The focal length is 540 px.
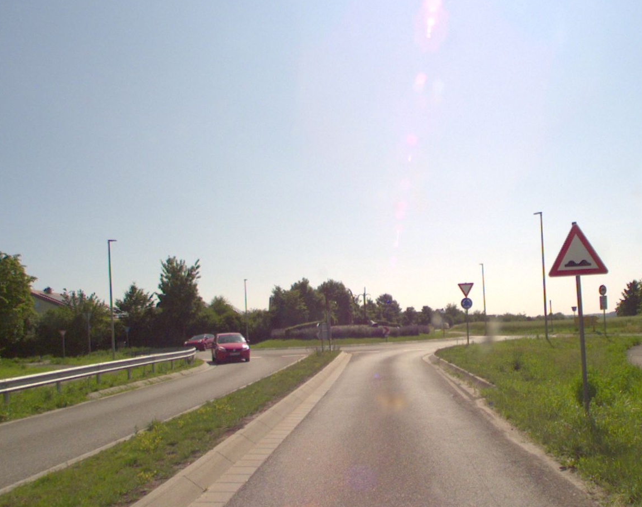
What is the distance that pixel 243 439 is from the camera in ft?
20.0

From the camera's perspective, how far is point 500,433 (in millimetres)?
5973

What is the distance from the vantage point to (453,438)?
5842 millimetres

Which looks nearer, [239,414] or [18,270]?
[239,414]

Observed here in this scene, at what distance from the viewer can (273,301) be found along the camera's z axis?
252ft

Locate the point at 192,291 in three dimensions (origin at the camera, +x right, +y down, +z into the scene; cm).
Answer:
(-1493, 472, 6672)

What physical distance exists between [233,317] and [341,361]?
54186mm

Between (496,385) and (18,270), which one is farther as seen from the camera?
(18,270)

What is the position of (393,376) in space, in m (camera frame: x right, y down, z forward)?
(2.05, 3.37, 14.57)

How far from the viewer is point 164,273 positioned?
6680cm

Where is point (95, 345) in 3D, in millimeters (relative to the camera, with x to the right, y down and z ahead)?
(-25496, 10752, 64351)

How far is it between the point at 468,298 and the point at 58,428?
73.5 feet

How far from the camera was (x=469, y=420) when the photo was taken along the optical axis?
22.7 feet

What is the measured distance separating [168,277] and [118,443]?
63662mm

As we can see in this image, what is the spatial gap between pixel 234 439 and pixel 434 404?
13.1 ft

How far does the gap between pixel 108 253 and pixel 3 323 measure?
838 centimetres

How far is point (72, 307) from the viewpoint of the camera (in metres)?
64.4

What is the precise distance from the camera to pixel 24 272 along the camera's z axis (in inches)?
1616

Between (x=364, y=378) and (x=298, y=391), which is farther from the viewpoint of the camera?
(x=364, y=378)

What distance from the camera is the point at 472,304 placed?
27468 millimetres

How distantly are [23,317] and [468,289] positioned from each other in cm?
3040

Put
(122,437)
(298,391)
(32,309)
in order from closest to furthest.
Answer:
(122,437)
(298,391)
(32,309)

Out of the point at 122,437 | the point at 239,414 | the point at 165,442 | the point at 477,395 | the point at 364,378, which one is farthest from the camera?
the point at 364,378
